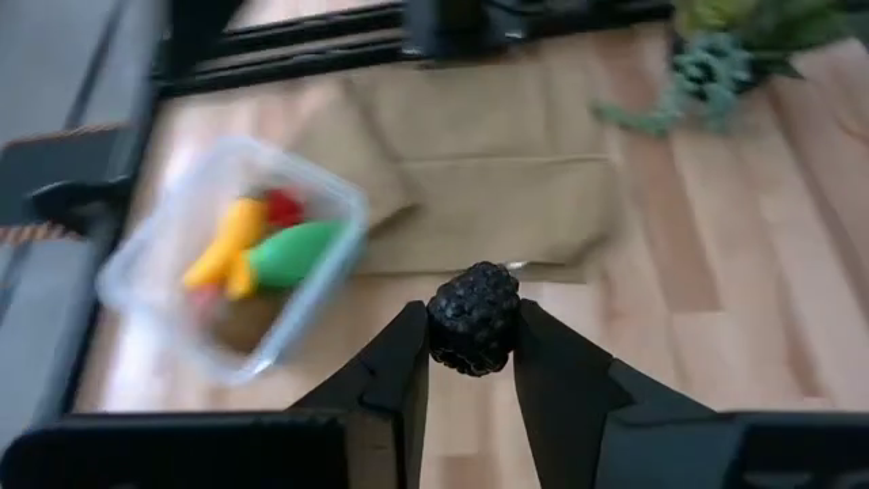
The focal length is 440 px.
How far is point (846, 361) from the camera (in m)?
0.297
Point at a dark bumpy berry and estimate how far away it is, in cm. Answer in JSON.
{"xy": [475, 300], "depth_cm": 10.2}
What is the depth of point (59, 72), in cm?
207.2
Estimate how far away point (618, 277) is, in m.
0.347
